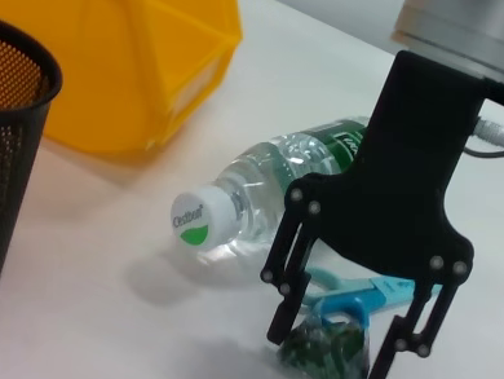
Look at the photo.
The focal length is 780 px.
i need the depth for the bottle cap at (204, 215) Looks like 390 millimeters.
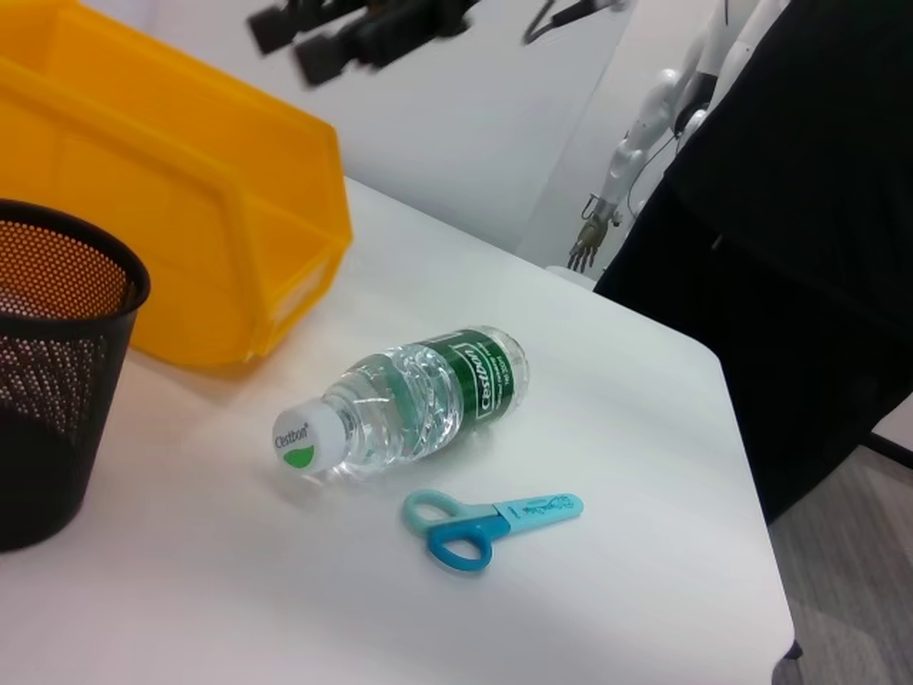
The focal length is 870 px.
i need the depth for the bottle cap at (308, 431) Looks like 390 millimeters.
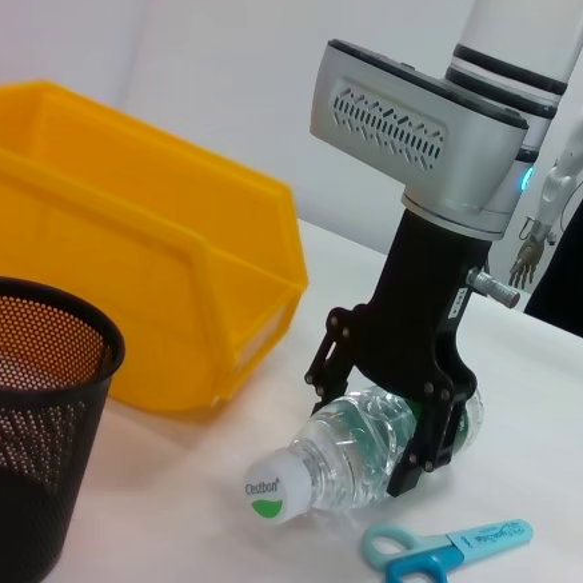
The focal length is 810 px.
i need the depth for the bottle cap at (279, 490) Looks like 392 millimeters.
